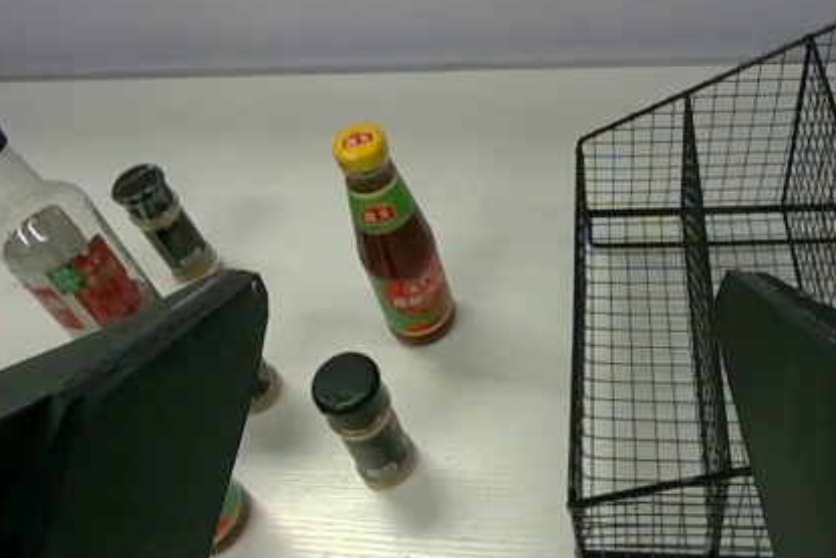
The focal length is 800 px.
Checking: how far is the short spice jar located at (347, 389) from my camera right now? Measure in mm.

about 450 mm

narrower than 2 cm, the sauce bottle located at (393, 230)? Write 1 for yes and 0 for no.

0

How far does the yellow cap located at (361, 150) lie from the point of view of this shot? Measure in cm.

about 46.6 cm

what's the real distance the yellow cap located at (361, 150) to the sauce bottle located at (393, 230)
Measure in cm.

about 6.3 cm

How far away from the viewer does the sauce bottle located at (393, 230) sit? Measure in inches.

about 19.8 in

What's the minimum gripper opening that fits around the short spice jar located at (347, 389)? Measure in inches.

about 1.3 in

